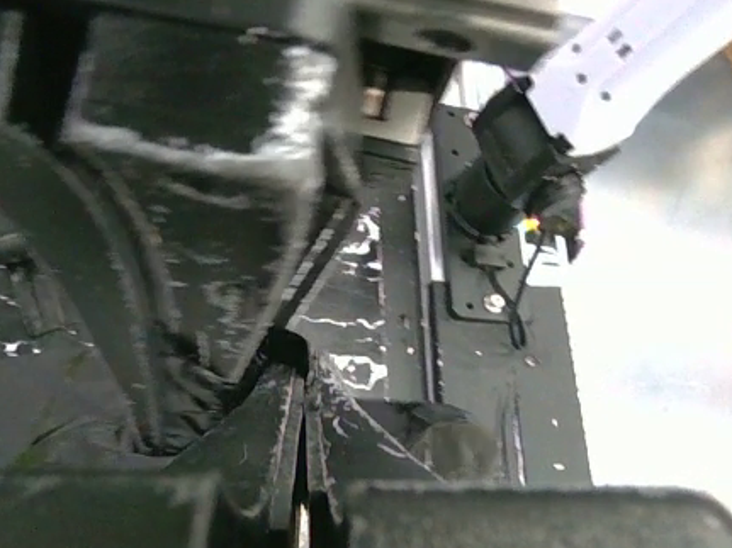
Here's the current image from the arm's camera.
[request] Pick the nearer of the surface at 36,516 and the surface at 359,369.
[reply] the surface at 36,516
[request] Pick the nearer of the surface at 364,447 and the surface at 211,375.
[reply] the surface at 364,447
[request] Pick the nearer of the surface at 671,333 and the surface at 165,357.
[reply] the surface at 165,357
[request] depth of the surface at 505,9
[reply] 64 mm
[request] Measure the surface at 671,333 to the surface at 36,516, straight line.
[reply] 633 mm
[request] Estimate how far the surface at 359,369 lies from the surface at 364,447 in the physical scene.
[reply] 400 mm
